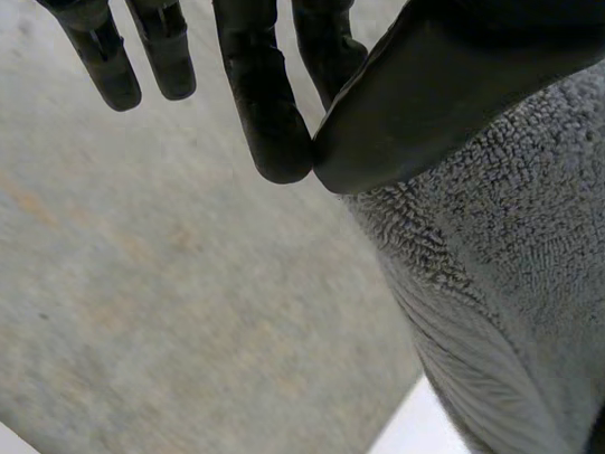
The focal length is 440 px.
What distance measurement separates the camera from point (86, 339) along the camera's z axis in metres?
0.587

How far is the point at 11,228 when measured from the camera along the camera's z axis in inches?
23.09

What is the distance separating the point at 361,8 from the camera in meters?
0.730

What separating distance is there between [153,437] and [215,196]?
1.113 feet

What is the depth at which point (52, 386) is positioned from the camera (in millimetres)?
572

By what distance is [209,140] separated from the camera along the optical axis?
652 millimetres

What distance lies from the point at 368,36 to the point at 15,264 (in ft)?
2.076

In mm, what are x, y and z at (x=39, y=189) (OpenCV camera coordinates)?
(-360, -51, 599)

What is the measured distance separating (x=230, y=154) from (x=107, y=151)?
0.173m

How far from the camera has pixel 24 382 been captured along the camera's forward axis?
0.566 meters

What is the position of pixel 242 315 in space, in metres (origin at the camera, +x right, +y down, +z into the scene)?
(-0.086, 0.127, 0.630)

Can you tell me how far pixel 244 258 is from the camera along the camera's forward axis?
64.0 centimetres

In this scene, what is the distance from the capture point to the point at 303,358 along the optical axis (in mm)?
639

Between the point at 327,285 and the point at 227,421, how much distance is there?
234mm
